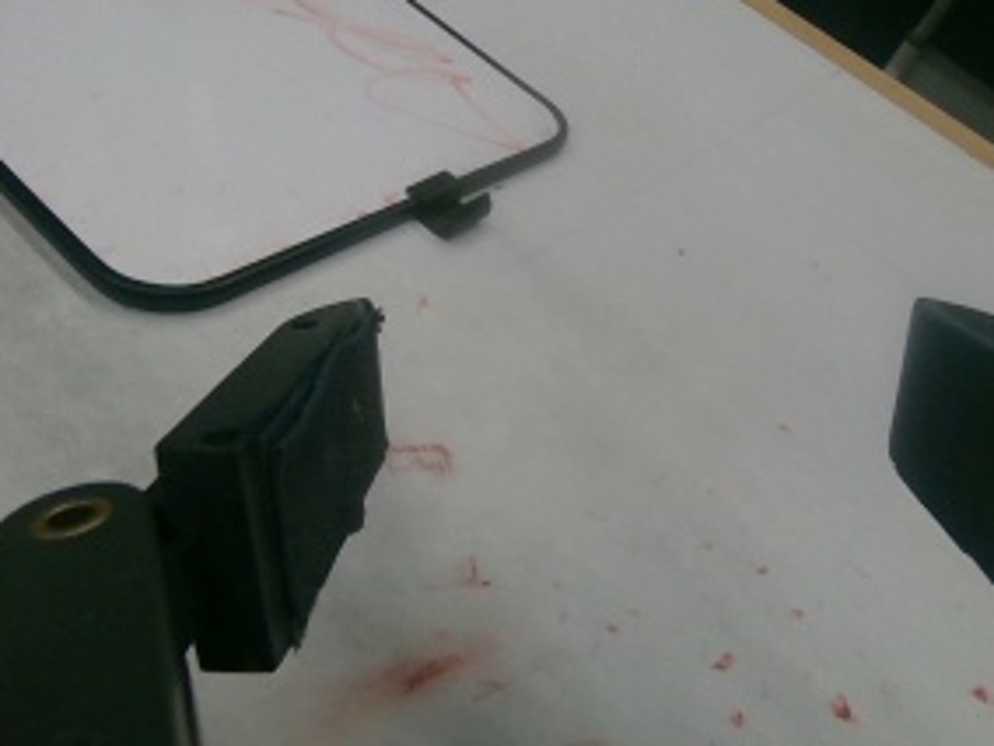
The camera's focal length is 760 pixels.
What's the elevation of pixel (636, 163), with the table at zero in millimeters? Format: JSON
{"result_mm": 0}

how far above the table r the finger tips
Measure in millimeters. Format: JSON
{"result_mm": 65}

